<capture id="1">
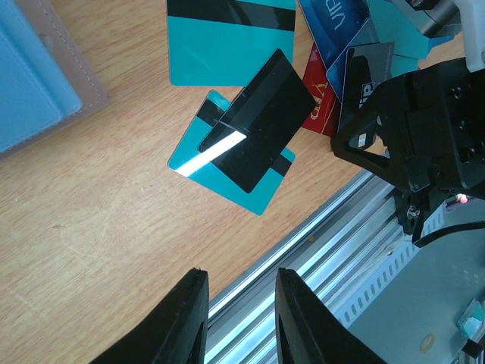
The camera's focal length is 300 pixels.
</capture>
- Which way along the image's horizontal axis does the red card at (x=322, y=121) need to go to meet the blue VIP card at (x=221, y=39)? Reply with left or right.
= left
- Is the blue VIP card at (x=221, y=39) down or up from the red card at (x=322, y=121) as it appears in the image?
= up
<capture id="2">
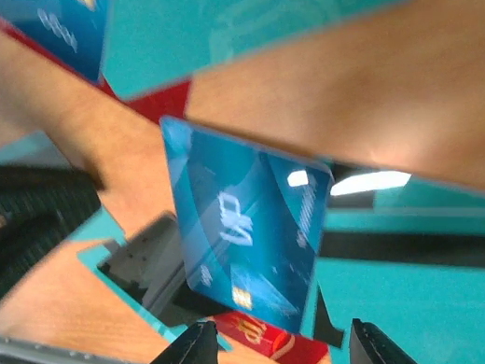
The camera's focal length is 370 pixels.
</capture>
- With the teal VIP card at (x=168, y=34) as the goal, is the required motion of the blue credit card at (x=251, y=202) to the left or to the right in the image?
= left
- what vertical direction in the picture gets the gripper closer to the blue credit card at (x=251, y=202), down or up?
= up
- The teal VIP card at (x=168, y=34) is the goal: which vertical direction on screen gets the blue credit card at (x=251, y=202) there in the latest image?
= up
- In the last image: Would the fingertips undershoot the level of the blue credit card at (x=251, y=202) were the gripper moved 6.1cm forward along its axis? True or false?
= False
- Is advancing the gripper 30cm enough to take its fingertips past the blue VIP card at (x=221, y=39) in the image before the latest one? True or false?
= True
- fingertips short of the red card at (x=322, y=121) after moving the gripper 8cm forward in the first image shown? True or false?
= True
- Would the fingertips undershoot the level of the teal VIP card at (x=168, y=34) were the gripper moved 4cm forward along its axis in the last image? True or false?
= False
